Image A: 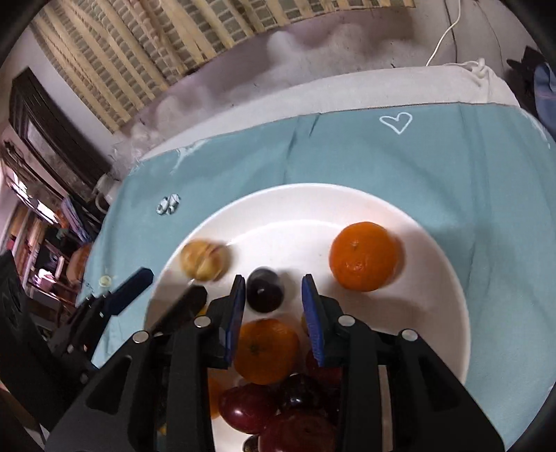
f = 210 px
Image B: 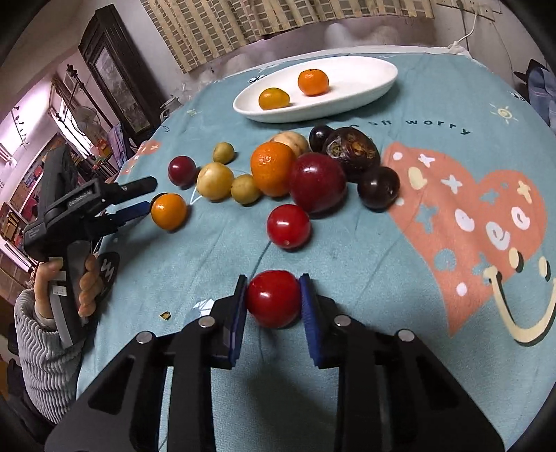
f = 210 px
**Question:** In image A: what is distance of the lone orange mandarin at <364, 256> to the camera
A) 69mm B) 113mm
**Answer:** B) 113mm

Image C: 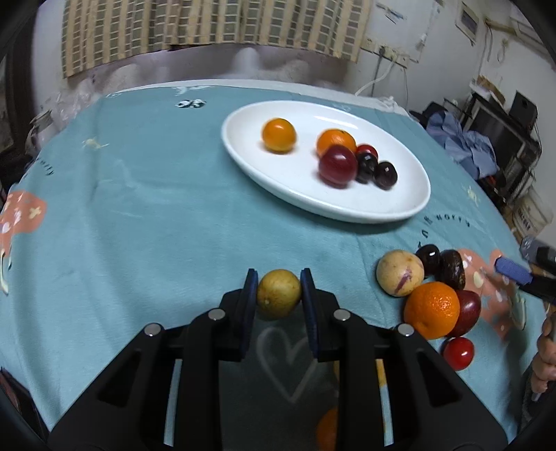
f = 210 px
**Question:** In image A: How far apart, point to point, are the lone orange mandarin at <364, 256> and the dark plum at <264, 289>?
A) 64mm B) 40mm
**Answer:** A) 64mm

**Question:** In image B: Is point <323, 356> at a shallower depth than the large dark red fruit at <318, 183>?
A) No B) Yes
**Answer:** B) Yes

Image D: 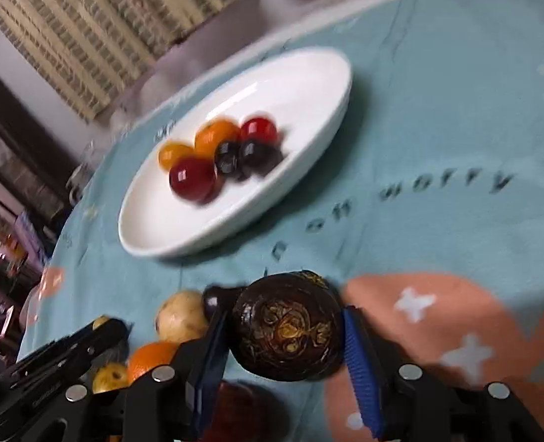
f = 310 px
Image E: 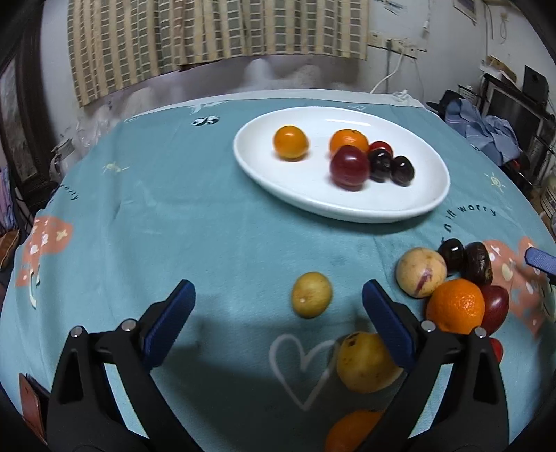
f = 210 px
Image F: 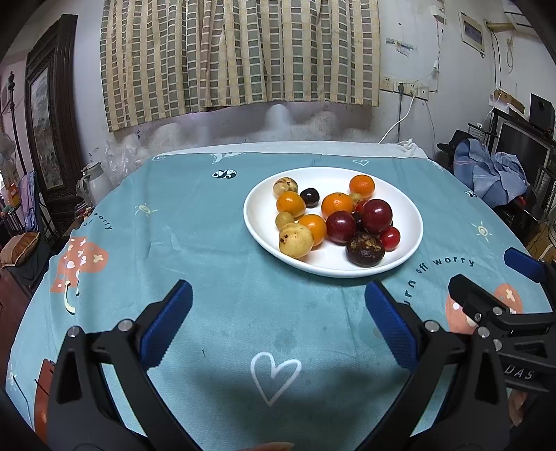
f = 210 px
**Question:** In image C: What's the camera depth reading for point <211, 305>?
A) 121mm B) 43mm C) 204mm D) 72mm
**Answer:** A) 121mm

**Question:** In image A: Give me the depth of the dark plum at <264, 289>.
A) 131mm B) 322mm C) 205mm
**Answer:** A) 131mm

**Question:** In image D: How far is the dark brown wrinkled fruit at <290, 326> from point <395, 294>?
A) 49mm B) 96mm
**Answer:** A) 49mm

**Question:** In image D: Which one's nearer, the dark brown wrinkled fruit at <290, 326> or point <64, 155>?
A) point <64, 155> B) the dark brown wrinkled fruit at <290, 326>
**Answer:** B) the dark brown wrinkled fruit at <290, 326>

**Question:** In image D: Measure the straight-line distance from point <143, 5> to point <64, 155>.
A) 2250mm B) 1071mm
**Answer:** B) 1071mm

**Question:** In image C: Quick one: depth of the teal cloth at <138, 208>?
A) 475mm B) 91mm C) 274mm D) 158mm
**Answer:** D) 158mm

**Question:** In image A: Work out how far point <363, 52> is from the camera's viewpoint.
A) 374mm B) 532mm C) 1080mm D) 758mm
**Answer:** B) 532mm

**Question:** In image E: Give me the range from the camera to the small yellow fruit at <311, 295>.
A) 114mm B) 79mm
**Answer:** A) 114mm

